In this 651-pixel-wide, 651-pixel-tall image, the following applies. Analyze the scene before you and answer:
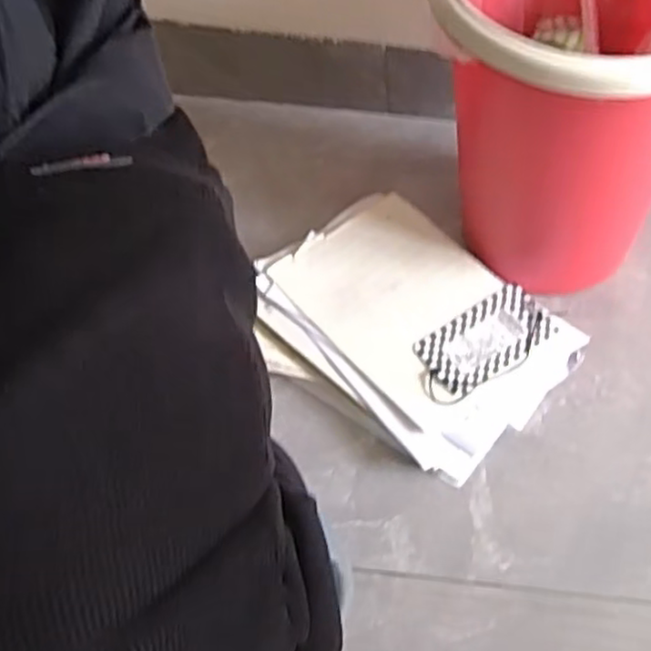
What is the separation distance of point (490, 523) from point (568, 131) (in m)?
0.362

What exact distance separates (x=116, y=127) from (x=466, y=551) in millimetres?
418

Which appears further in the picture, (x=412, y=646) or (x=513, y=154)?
(x=513, y=154)

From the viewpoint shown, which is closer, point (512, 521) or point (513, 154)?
point (512, 521)

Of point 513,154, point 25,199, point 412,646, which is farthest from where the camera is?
point 513,154

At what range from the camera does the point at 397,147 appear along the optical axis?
2.989ft

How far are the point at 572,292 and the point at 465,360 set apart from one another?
0.158m

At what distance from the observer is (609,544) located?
1.873 feet

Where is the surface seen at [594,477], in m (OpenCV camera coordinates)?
(0.259, 0.146, 0.613)

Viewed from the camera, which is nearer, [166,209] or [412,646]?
[166,209]

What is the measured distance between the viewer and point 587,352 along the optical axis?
688 millimetres

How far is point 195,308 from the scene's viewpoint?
1.130 ft

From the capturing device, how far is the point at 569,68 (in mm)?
506

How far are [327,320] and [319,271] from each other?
0.059 metres

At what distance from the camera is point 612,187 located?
2.094ft

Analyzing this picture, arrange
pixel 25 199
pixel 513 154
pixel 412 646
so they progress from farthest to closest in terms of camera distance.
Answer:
pixel 513 154, pixel 412 646, pixel 25 199

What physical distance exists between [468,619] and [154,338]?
0.383m

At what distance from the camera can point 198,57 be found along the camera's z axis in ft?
3.101

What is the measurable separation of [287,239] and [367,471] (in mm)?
291

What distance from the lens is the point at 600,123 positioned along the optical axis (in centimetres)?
61.4

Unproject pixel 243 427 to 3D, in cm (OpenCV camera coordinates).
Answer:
(-3.6, 5.0, 32.6)

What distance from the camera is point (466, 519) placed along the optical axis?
604 millimetres

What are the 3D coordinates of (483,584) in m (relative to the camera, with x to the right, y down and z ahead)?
(0.140, 0.232, 0.568)
